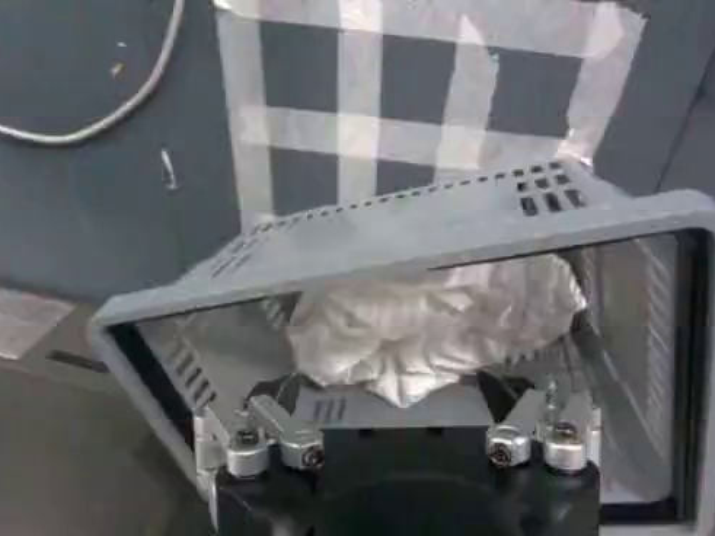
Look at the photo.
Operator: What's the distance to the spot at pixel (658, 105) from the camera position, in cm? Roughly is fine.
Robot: About 36cm.
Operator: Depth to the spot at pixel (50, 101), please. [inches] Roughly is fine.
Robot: I'd estimate 18in.
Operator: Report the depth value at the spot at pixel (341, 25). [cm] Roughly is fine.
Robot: Maybe 37cm.
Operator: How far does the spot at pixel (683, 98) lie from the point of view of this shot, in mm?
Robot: Depth: 355mm.
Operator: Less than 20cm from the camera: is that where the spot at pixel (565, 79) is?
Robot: No.
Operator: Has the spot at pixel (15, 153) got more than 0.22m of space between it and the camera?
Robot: Yes.
